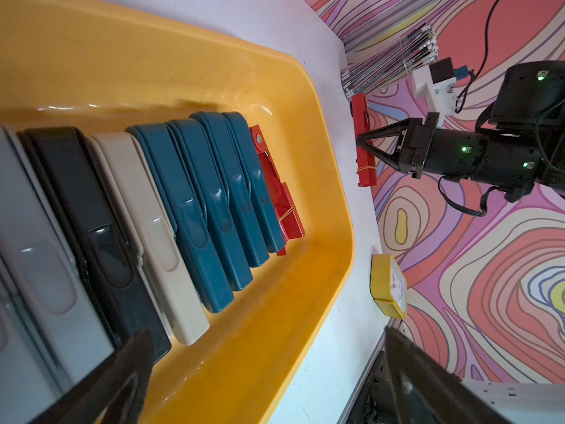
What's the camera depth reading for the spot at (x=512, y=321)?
roughly 58.8 centimeters

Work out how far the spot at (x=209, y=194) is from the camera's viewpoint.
roughly 19.0 centimeters

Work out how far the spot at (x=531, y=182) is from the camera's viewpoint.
roughly 30.8 centimeters

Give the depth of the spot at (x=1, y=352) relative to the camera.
roughly 9.2 centimeters

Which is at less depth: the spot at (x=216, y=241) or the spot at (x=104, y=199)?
the spot at (x=104, y=199)

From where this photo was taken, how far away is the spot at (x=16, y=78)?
roughly 11.5 centimeters

